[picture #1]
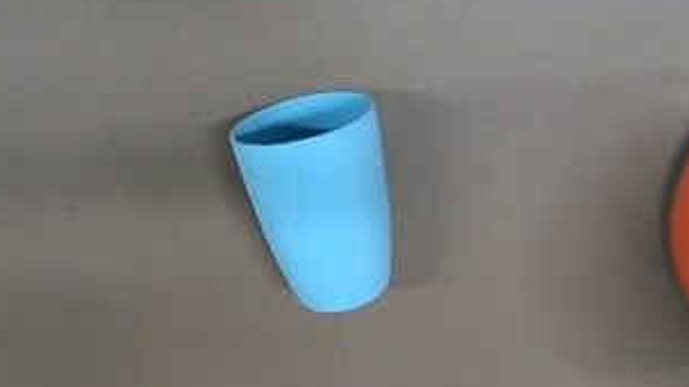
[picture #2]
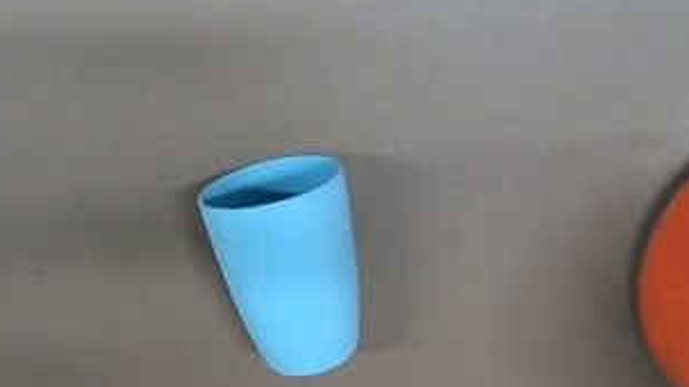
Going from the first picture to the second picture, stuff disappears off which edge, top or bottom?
bottom
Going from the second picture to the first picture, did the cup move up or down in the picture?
up
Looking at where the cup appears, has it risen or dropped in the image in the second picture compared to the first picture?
dropped
